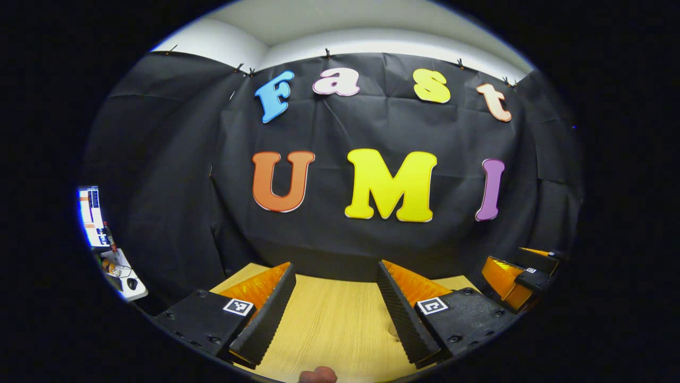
How far from the camera would you say the spot at pixel <407, 209> is (cm)?
Around 52.9 centimeters
What is the depth value of the spot at pixel <258, 252> (cm)?
Around 72.9 centimeters
How far away from the viewer does the spot at pixel <398, 119> sit (cm)?
Around 50.1 centimeters
What's the distance from my viewpoint to the spot at pixel <481, 200> (cm)?
Around 43.6 centimeters
Measure the spot at pixel <258, 252> to the spot at pixel <398, 119>, straight line. [cm]
Around 88.1 centimeters
